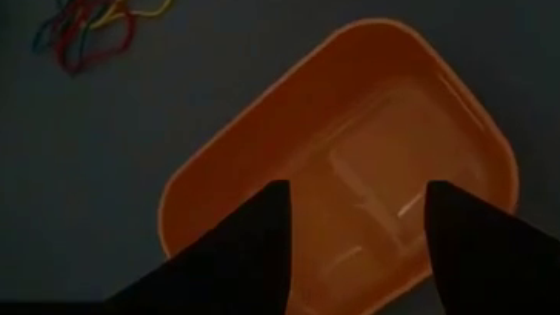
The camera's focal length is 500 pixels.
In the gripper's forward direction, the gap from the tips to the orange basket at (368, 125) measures 0.15 m.
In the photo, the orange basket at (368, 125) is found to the right of the gripper.
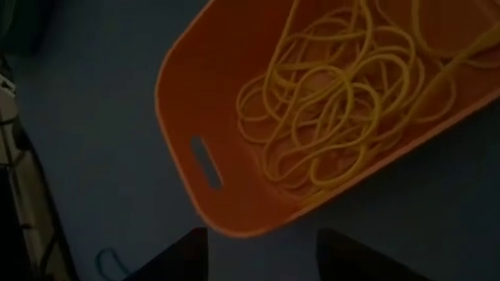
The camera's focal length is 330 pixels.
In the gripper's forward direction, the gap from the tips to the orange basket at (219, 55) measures 0.09 m.
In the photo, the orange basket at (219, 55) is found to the left of the gripper.
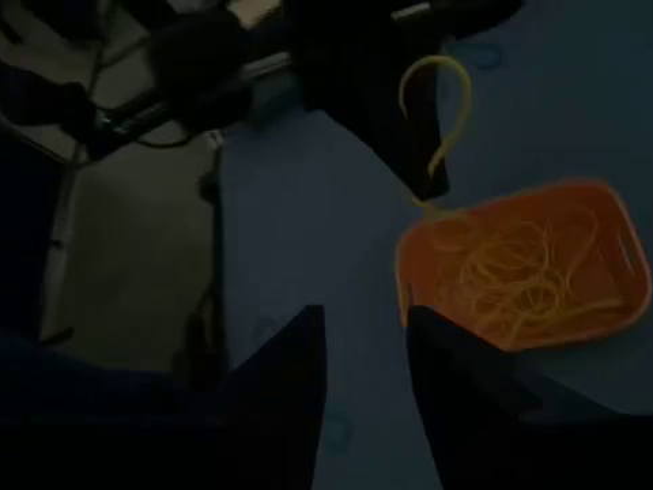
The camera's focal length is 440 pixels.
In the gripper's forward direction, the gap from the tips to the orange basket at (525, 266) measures 0.21 m.
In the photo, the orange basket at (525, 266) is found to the right of the gripper.
